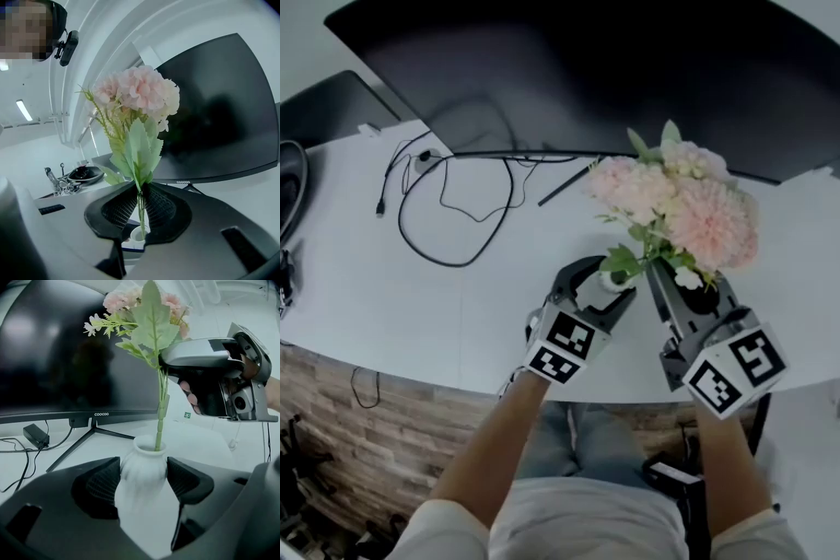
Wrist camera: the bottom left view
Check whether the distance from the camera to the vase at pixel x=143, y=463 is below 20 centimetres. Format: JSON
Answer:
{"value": true}
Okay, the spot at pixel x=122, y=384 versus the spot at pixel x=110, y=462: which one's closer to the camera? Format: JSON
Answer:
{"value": "spot at pixel x=110, y=462"}
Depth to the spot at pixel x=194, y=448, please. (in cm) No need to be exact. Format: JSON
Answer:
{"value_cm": 32}
